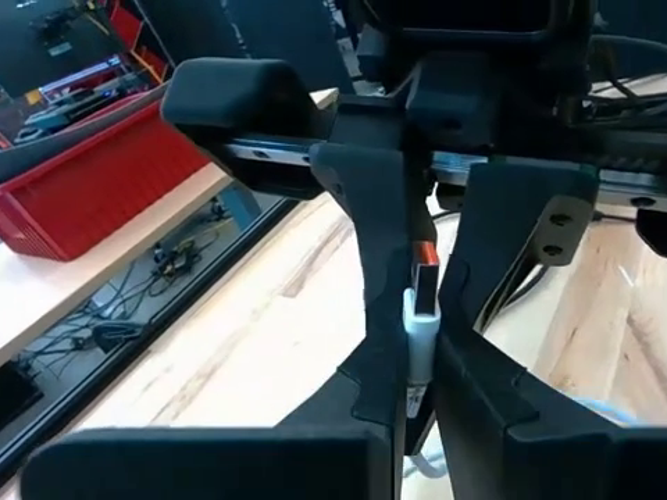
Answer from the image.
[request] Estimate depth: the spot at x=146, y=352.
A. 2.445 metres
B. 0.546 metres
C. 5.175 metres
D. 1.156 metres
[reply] B
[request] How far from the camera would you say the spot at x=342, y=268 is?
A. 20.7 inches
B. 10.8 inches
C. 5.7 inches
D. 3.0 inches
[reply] A
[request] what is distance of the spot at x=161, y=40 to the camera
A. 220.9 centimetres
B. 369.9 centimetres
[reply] B
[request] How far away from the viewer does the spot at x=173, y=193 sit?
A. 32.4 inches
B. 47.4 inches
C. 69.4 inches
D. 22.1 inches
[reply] B
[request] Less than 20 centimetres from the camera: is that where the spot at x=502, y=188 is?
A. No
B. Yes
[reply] B
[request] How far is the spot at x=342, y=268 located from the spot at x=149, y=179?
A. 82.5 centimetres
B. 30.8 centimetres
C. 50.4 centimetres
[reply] A
